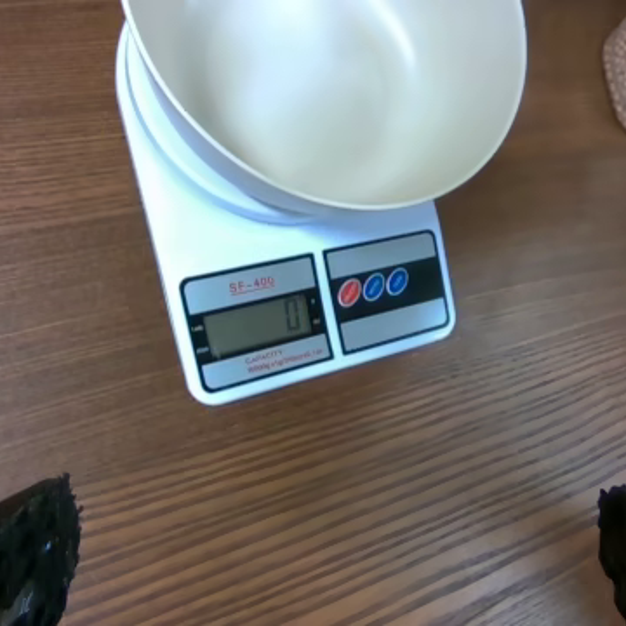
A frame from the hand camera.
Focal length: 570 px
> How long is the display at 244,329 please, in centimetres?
It's about 5.1 cm long.
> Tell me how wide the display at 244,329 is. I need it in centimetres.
Around 2.1 cm, I'd say.
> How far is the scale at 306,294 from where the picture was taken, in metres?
Looks like 0.285 m.
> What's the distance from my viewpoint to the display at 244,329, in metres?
Close to 0.273 m.
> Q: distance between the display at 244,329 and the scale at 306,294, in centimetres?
About 3.6 cm apart.
